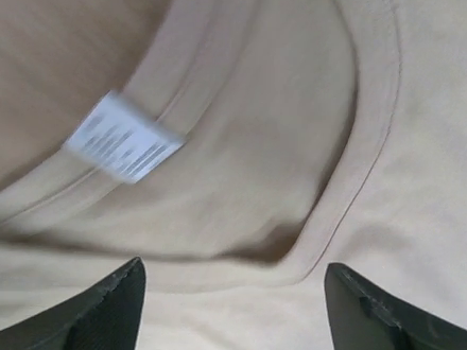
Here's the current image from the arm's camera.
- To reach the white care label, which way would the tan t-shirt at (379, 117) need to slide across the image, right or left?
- left
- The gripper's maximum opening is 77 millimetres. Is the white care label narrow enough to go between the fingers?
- yes
